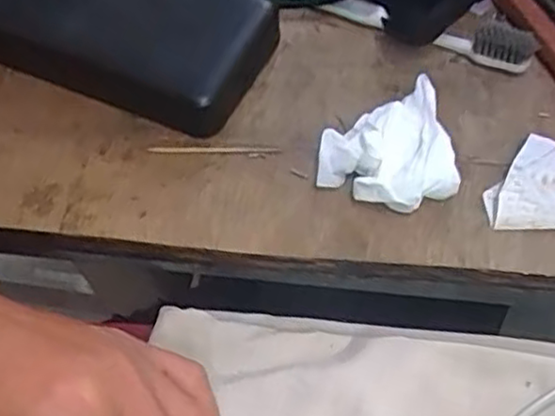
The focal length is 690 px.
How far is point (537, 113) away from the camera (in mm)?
304

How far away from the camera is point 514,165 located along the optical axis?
28.1 cm

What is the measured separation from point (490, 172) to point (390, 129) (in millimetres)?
47

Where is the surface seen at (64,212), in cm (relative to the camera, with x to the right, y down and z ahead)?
(-8.9, 0.2, 29.1)

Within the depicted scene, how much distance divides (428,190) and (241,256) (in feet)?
0.261

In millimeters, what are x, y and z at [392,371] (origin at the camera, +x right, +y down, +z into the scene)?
(44, 62, 263)

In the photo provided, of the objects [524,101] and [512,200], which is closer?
[512,200]

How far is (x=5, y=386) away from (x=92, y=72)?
160mm

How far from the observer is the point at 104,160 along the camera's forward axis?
305mm

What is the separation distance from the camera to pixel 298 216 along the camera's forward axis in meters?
0.284

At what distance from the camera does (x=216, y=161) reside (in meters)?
0.303

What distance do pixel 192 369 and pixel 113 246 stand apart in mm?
67

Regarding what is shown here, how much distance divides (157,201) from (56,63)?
8.9 cm

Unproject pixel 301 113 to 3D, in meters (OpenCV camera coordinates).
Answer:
(0.011, -0.043, 0.318)

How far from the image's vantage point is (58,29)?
0.322m

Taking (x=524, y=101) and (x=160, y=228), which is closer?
(x=160, y=228)

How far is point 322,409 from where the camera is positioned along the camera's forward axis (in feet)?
0.852

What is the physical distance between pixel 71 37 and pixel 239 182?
0.106m

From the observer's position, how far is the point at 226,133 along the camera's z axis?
309mm

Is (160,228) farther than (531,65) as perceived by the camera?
No

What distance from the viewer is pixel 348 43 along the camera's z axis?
0.338 m
